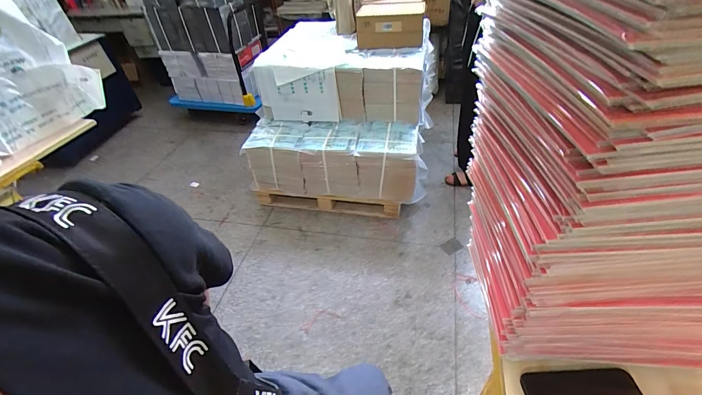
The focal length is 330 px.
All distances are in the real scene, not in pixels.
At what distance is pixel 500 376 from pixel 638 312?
196 mm

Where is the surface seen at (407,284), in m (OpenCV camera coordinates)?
(0.255, 0.389, 1.505)

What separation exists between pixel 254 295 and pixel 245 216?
1.688 ft

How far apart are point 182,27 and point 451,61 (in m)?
1.813

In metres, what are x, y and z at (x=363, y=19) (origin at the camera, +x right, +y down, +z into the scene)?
(0.057, -0.799, 1.502)

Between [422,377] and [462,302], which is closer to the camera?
[422,377]

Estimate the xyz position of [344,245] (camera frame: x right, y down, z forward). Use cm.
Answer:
(-3.3, 23.9, 167.8)

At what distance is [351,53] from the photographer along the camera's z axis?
1557mm

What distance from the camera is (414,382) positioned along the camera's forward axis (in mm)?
1226

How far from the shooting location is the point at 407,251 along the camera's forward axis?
1621 millimetres

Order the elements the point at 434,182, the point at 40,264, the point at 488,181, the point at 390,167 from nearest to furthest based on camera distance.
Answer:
the point at 40,264 → the point at 488,181 → the point at 390,167 → the point at 434,182

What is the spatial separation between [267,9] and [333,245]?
1728 millimetres

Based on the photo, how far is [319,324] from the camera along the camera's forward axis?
4.598 ft

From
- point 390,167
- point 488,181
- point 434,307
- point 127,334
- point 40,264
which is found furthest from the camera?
point 390,167

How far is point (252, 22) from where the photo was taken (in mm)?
2246

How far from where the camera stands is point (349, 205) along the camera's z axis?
1.815 metres

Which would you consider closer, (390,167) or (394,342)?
(394,342)

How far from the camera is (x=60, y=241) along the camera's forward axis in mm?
175

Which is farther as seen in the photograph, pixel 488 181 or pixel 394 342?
pixel 394 342

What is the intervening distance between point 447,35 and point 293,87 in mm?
1300

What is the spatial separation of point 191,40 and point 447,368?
2.420 meters

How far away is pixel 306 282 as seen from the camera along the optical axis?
5.069ft

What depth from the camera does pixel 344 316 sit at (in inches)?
55.54
